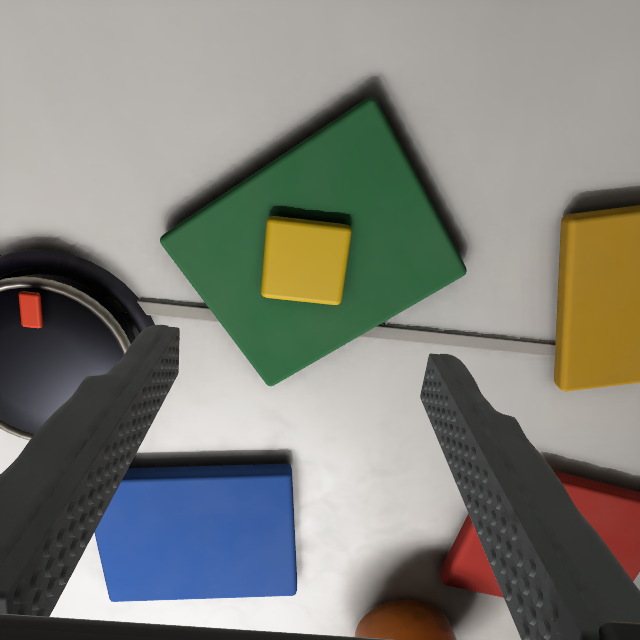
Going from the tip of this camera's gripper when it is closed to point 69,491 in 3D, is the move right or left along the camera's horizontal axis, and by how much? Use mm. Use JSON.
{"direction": "left", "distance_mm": 38}

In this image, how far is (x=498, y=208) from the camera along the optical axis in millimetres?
314

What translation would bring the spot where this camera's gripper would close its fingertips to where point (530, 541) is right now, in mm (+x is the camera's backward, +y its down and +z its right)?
(77, 25, 43)

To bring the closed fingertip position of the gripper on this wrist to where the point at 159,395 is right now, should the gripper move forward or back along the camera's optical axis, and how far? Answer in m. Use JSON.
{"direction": "back", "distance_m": 0.024}

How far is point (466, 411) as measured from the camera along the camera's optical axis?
0.434ft

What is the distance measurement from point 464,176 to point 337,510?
26.1 cm

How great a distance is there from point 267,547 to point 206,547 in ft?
0.15

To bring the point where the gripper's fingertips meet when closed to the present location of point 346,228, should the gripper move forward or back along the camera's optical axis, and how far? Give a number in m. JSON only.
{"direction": "forward", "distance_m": 0.127}

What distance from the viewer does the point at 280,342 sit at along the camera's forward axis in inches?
12.85

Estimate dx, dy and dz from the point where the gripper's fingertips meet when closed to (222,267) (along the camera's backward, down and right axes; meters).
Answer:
(-0.140, -0.046, -0.054)

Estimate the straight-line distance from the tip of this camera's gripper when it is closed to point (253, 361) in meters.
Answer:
0.17

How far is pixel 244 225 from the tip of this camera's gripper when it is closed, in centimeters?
15.4

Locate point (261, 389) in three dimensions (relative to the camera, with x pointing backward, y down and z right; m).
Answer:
(-0.355, 0.049, -0.041)

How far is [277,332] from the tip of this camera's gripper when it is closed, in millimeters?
158

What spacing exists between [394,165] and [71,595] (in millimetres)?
422

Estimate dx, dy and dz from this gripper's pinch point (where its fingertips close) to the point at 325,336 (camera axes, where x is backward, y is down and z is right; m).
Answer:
(-0.158, -0.004, 0.009)

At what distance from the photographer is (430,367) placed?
0.16 meters

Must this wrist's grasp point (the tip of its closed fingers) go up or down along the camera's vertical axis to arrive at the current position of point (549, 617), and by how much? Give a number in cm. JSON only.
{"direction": "down", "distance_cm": 3.3}

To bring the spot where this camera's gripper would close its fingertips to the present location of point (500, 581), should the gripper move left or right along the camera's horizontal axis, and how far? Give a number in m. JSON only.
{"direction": "right", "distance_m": 0.041}

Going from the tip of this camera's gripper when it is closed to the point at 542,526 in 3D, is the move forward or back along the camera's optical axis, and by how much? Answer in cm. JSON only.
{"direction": "back", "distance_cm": 7.4}
